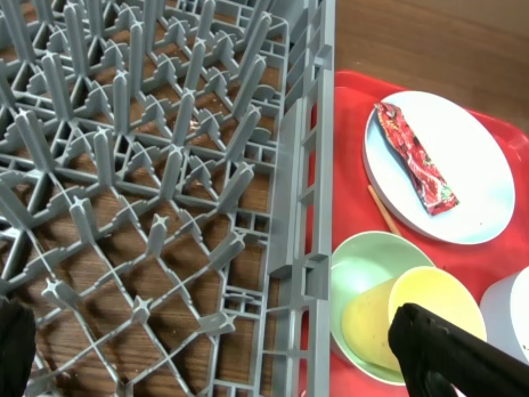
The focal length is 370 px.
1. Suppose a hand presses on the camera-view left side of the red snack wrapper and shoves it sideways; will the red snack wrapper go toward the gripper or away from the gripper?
away from the gripper
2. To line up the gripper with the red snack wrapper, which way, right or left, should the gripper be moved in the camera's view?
right
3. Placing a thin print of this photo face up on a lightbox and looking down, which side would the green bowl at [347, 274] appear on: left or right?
right
